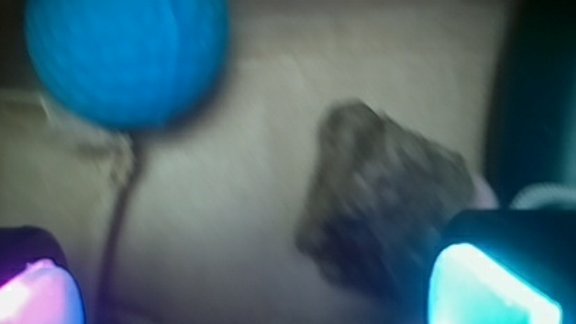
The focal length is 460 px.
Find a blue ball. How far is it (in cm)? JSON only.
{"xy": [127, 25], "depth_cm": 8.4}
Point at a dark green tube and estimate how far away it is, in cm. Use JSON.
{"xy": [562, 84], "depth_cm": 9.4}
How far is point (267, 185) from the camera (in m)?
0.108
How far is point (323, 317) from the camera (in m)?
0.102
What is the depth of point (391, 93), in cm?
11.2
